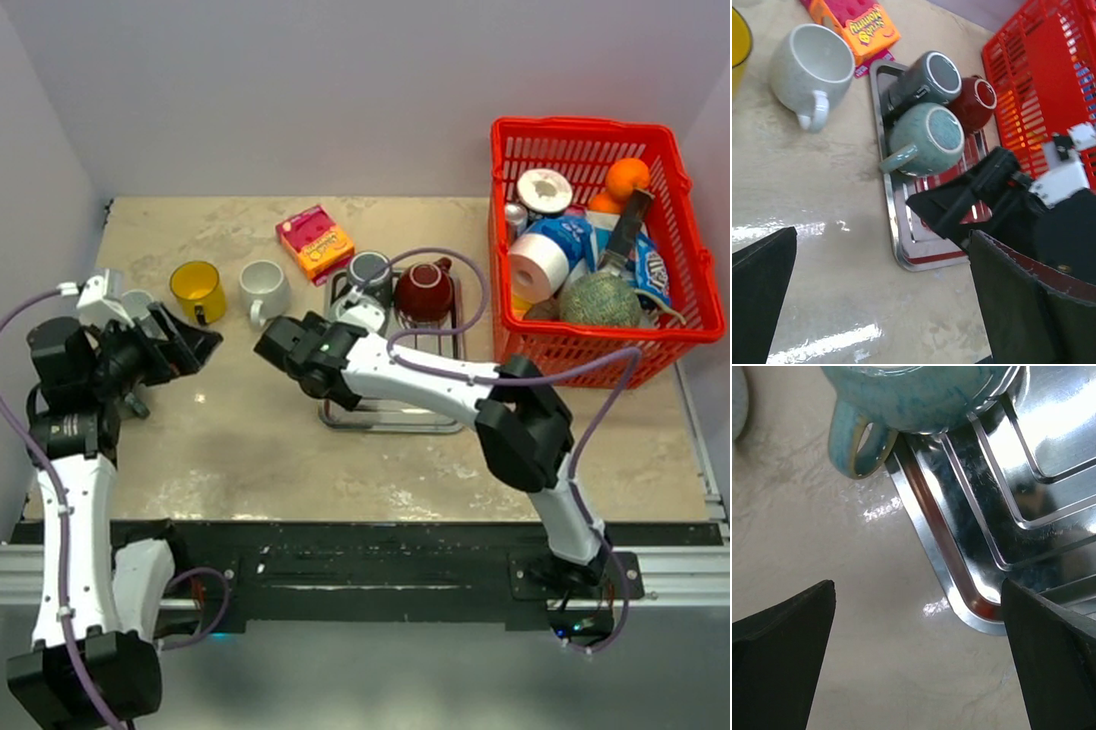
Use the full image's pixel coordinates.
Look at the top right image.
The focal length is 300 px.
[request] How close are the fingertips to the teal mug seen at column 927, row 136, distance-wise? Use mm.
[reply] roughly 268 millimeters
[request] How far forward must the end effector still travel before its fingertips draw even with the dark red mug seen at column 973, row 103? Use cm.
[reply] 35.2 centimeters.
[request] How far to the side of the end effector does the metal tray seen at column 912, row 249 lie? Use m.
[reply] 0.030 meters right, roughly.
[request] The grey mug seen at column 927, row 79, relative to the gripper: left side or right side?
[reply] It's right for the grey mug seen at column 927, row 79.
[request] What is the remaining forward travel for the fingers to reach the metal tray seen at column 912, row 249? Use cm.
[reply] Estimated 13.8 centimeters.
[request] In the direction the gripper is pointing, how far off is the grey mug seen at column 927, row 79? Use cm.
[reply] 32.0 centimeters in the pointing direction.
